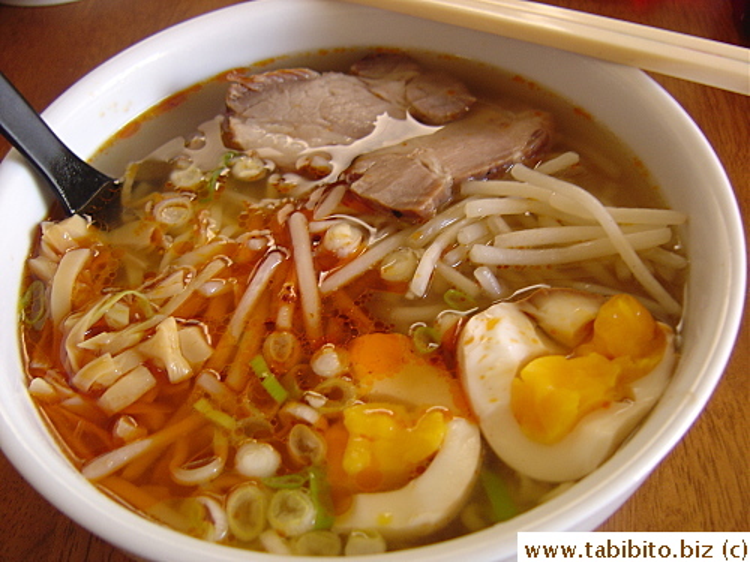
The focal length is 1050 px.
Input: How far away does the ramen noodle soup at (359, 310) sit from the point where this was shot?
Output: 29.4 cm
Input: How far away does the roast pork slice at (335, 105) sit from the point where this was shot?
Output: 34.3 cm
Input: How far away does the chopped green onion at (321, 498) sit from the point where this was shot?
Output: 25.6 cm
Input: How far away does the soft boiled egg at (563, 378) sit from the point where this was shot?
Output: 25.2 cm
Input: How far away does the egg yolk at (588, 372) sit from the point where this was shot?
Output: 25.2 cm
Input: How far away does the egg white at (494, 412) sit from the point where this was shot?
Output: 26.0 cm
